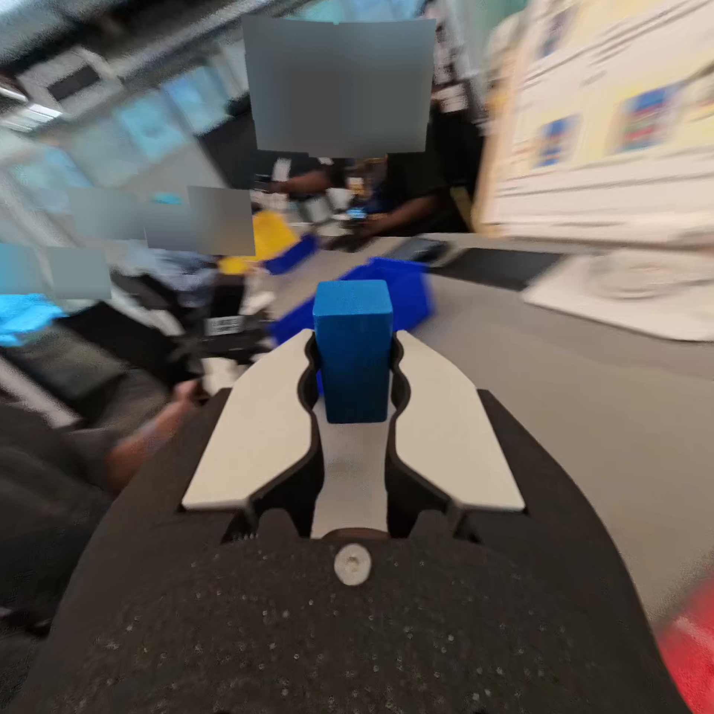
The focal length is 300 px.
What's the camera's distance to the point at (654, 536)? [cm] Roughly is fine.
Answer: ~21 centimeters
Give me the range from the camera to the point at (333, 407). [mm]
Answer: ~131 millimeters
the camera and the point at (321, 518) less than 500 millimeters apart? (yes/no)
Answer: Yes
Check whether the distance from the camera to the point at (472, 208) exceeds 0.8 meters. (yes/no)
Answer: Yes
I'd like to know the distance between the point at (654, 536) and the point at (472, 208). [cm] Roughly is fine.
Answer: ~157 centimeters
